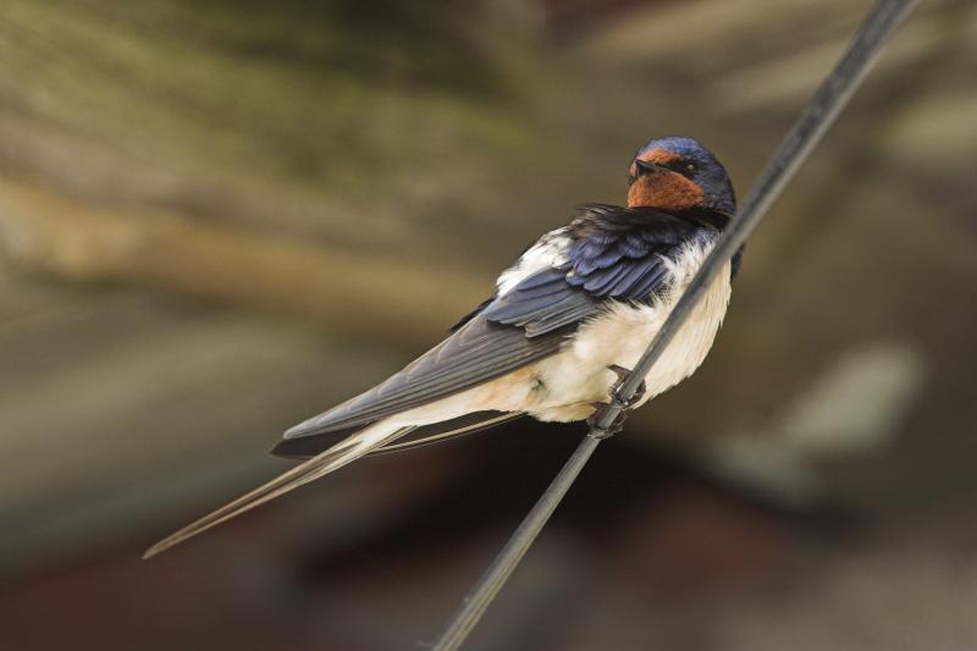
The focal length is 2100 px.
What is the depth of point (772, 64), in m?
0.630
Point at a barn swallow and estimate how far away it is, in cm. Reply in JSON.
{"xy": [546, 329], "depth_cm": 50.4}
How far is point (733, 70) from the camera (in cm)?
62.0
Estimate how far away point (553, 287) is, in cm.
50.4
